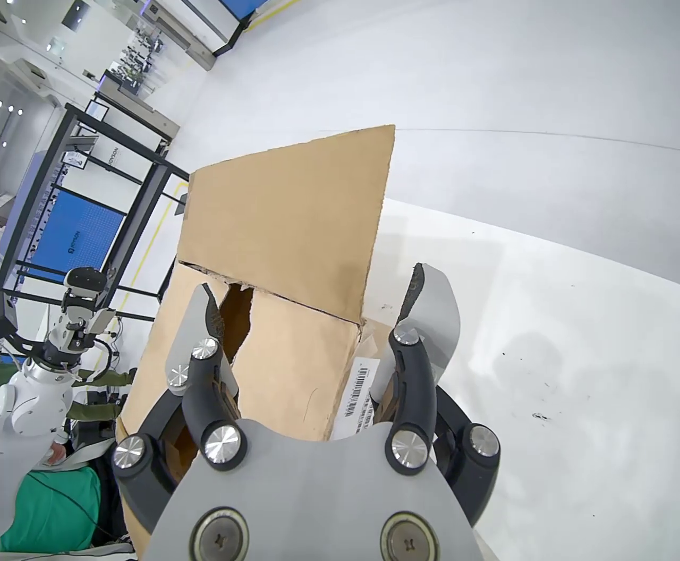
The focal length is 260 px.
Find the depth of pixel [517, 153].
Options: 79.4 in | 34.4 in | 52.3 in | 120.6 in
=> 34.4 in
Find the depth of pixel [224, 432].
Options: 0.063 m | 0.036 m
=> 0.063 m
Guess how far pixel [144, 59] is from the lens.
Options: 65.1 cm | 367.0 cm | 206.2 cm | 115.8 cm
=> 367.0 cm
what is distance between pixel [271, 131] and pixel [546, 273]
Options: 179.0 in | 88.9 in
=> 88.9 in
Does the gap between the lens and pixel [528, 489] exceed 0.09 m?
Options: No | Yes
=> Yes
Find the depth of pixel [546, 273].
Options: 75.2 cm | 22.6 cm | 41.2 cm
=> 22.6 cm
